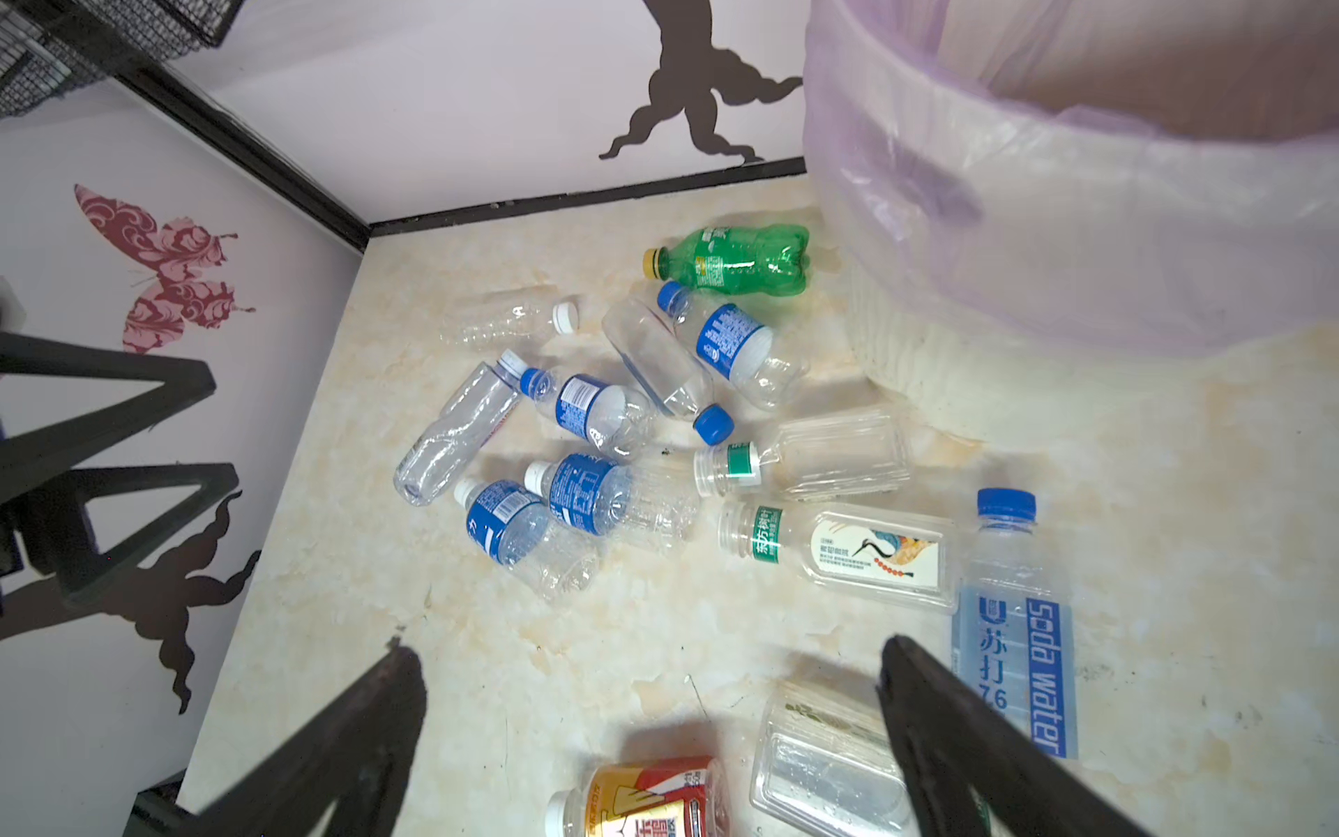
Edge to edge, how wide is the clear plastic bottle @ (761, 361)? about 5.3 centimeters
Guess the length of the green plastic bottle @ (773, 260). about 16.0 centimeters
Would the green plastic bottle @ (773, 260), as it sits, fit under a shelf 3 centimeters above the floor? no
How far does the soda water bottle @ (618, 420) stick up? about 5.8 centimeters
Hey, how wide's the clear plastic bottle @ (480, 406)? about 5.2 centimeters
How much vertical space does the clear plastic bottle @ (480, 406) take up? about 5.1 centimeters
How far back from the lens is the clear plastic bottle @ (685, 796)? about 31.3 centimeters
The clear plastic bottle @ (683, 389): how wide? about 5.1 centimeters
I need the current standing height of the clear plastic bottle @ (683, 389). about 5.6 centimeters
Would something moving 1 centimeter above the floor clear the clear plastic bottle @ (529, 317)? no
